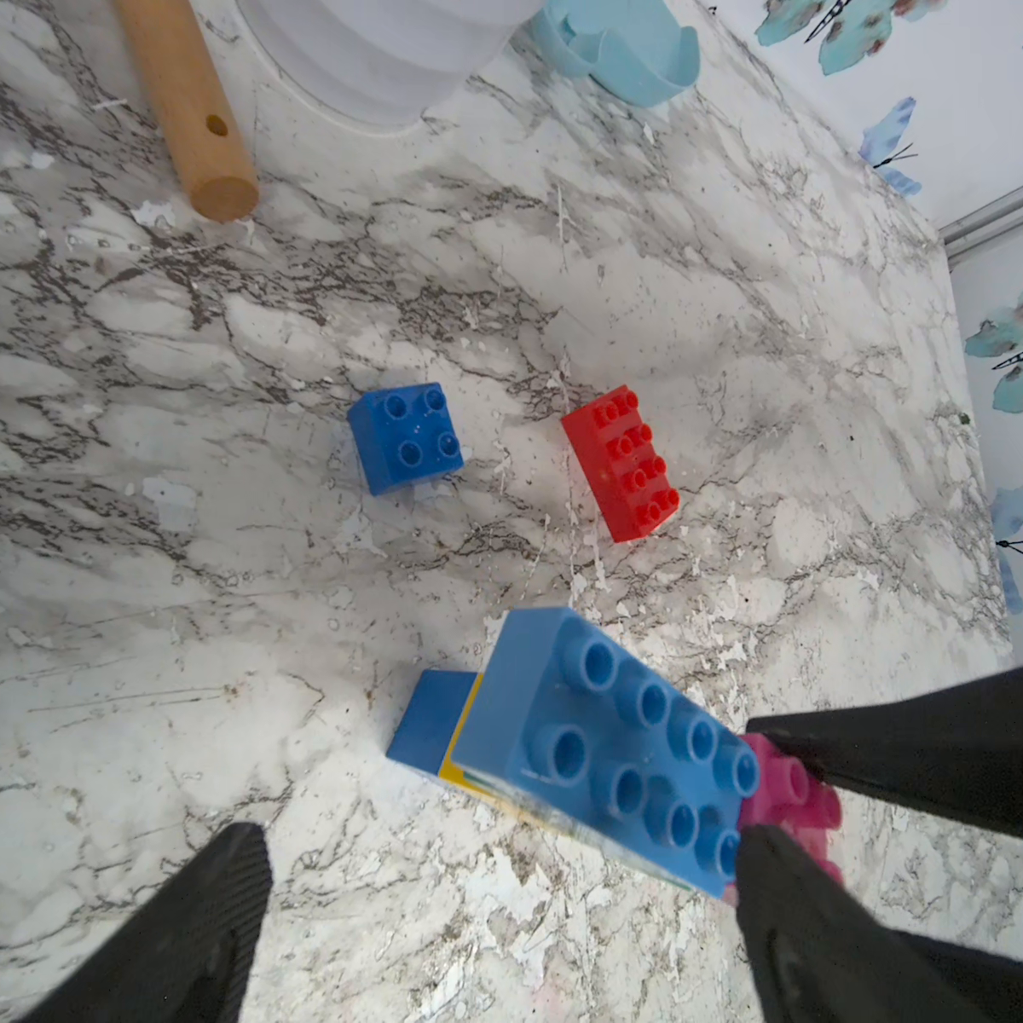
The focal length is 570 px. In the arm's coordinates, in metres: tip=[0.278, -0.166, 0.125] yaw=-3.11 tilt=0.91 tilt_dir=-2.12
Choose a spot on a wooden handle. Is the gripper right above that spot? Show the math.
Wooden handle: pixel (175, 61)
Where the gripper would land: (294, 766)
Offset right in the image ≈ -0.062 m
Offset up in the image ≈ 0.198 m
Image right, in the arm's axes = (cos(yaw), sin(yaw)) = (cos(-3.11), sin(-3.11)) = (-1.000, -0.032)
Image up, in the arm's axes = (-sin(yaw), cos(yaw)) = (0.032, -1.000)
Move = offset right × image right + offset up × image up = -0.062 × (-1.000, -0.032) + 0.198 × (0.032, -1.000) = (0.068, -0.196) m
Goal = tip + move = (0.278, -0.166) + (0.068, -0.196) = (0.346, -0.362) m
Length of the move = √(0.068² + (-0.196)²) = 0.207 m
Lined up (within 0.02 m)? 0.207 ≥ 0.02, so no
